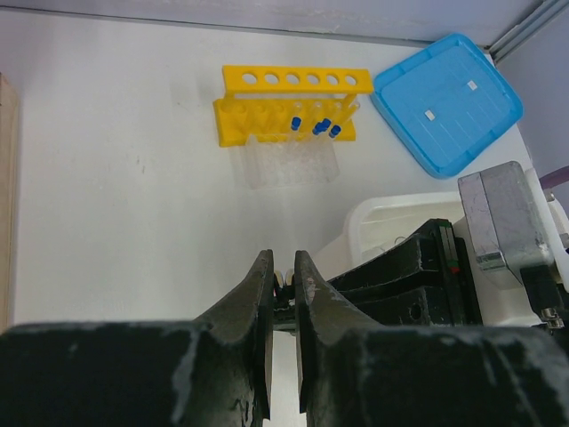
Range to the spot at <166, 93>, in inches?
20.8 in
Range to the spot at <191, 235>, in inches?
18.8 in
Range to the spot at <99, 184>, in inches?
18.1 in
